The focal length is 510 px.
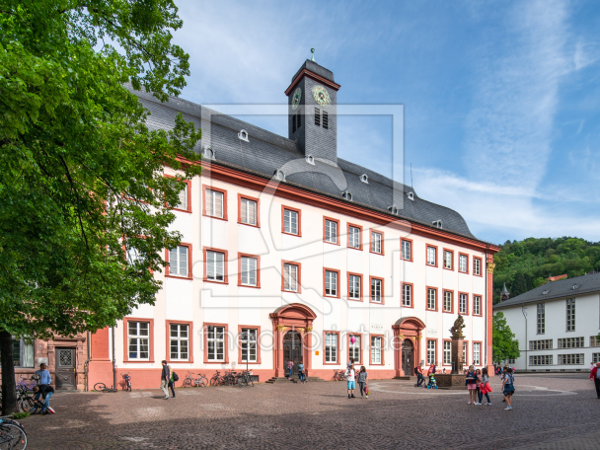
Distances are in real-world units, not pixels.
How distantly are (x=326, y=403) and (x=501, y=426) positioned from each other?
742 cm

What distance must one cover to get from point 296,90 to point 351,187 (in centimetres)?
934

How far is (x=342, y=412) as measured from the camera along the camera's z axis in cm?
1596

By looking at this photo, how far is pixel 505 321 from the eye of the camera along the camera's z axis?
7687 cm

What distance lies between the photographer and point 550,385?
3241 cm

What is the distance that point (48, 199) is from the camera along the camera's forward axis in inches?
360

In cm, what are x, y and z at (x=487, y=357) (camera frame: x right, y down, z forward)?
(1684, 1189, 4524)

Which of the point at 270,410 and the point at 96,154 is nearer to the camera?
the point at 96,154

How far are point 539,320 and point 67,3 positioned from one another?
7979 centimetres

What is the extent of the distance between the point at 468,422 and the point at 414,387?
16.0 metres

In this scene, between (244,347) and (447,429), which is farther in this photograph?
(244,347)

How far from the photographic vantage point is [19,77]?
683cm

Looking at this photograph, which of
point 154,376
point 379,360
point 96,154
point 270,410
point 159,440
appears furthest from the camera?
point 379,360

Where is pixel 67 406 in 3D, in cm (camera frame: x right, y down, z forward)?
(-797, 621, 1737)

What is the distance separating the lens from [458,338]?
3006cm

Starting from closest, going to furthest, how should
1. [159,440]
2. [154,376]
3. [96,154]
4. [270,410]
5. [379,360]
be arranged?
[96,154]
[159,440]
[270,410]
[154,376]
[379,360]

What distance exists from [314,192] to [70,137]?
2540 centimetres

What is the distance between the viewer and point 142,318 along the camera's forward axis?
25.0m

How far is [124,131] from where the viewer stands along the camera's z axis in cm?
1087

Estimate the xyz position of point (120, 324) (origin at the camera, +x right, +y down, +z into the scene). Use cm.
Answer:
(-867, 480, 2454)

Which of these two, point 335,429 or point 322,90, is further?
point 322,90

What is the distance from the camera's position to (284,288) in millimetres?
30986

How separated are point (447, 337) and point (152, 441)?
3472cm
